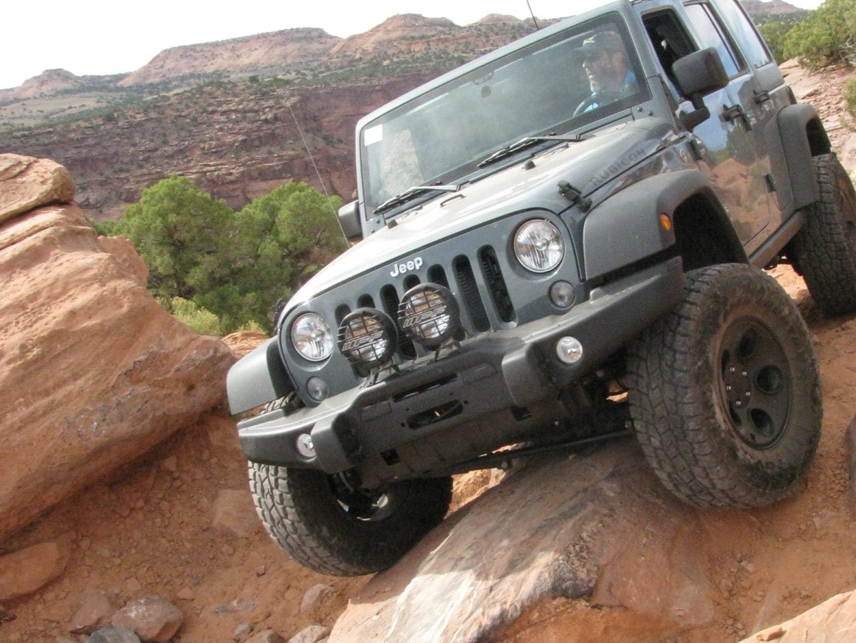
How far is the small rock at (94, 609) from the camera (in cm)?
506.6
